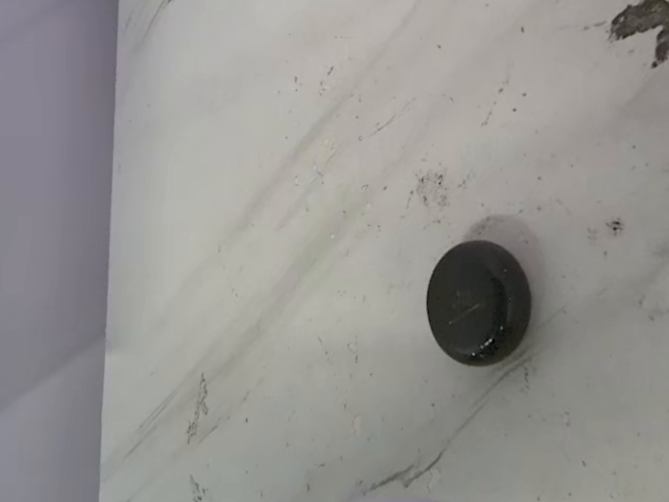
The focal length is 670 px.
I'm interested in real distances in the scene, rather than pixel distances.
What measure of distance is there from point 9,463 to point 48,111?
30.3 centimetres

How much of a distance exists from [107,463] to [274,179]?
311mm

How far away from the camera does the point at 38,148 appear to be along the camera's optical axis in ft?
2.15

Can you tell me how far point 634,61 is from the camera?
0.24 m

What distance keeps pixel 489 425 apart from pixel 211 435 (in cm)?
23.8

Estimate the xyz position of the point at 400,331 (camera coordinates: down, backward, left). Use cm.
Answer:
(3.6, -33.2, -3.4)

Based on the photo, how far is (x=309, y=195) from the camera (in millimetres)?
400

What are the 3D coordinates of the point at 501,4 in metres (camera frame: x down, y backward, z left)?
(-0.107, -0.295, -0.077)

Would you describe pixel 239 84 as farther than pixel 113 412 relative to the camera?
No

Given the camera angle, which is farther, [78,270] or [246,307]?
[78,270]

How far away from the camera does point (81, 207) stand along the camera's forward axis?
0.67 metres

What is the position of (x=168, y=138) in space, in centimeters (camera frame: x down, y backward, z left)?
(-8.9, -55.9, 13.6)

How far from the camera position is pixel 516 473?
0.27 metres

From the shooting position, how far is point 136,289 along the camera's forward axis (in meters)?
0.58

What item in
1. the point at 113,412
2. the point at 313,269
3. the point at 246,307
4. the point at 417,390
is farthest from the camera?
the point at 113,412

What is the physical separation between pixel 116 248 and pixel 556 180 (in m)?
0.46

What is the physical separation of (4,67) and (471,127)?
518 millimetres

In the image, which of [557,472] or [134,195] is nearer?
[557,472]

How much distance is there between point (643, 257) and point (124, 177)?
0.50 metres

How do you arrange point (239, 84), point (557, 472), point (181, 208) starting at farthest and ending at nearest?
point (181, 208), point (239, 84), point (557, 472)

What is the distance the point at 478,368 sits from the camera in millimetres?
292

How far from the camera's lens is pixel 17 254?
63.3cm

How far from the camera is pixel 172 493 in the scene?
0.51 metres
